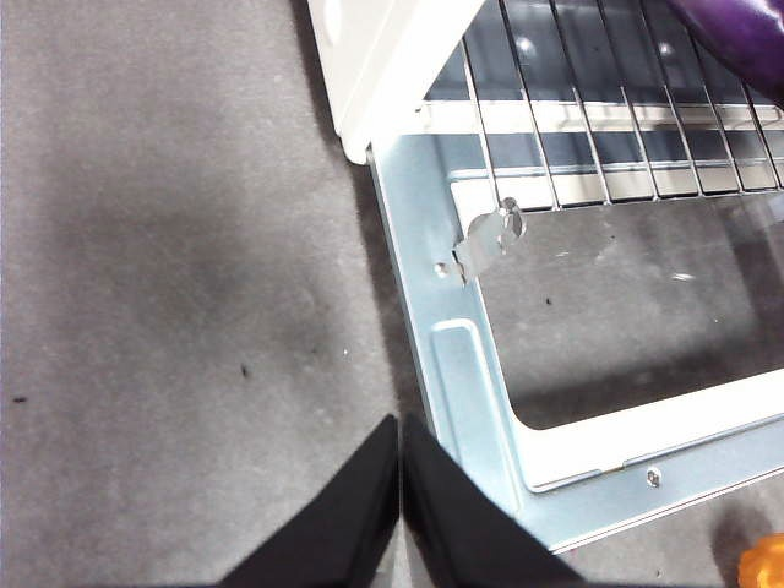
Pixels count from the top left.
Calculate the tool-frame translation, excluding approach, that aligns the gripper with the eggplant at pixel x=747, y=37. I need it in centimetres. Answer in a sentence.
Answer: The sideways and vertical offset from the gripper's axis to the eggplant at pixel x=747, y=37 is 15.8 centimetres to the right and 9.2 centimetres up.
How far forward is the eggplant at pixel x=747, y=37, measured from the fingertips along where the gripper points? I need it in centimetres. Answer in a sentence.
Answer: The along-axis distance from the fingertips to the eggplant at pixel x=747, y=37 works out to 17.5 centimetres.
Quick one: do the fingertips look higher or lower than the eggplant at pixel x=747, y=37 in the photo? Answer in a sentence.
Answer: The fingertips are lower in the photo.
